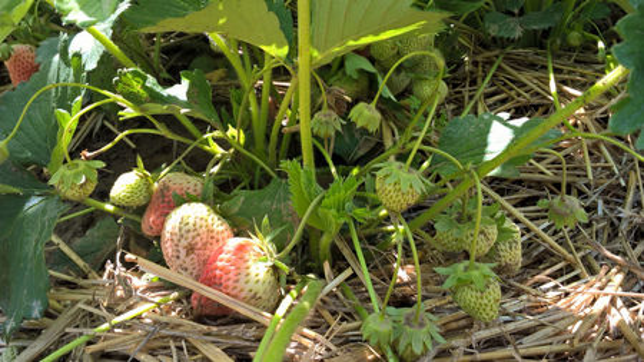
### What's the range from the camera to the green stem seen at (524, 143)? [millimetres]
around 398 millimetres

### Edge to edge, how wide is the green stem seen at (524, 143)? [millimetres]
around 4 millimetres

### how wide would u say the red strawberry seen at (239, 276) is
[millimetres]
around 33 millimetres

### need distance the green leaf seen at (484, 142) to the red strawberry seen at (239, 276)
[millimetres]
around 140 millimetres

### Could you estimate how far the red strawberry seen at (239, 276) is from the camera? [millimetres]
around 405 millimetres

